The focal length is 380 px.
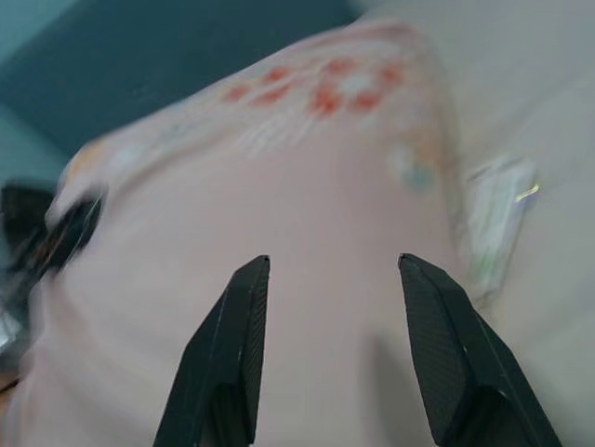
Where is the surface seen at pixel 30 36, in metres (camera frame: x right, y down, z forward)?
(-0.621, -0.415, 0.848)

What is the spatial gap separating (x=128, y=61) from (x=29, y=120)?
0.877 feet

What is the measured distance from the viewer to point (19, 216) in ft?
1.041

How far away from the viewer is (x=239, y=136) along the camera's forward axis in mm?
267

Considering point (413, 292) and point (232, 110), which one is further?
point (232, 110)

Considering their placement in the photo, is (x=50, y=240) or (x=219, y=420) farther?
(x=50, y=240)

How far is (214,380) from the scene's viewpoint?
0.066 meters

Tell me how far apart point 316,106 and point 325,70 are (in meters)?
0.070

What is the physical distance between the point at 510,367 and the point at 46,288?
289 mm

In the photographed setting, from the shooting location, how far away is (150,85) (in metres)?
0.910

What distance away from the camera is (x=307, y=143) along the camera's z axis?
240mm

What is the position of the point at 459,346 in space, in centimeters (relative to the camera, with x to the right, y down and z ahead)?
(3.1, 2.5, 7.2)

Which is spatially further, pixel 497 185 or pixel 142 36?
pixel 142 36

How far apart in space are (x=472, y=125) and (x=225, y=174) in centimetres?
32.3

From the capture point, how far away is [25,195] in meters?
0.328

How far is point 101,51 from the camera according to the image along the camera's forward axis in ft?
2.880

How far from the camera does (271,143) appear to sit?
0.251 meters

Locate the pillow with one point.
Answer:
(307, 187)
